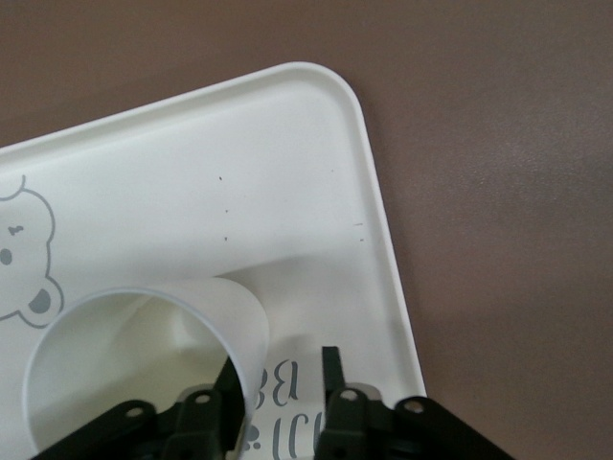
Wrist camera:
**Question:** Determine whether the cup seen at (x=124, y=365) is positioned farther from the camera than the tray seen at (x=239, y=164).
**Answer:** No.

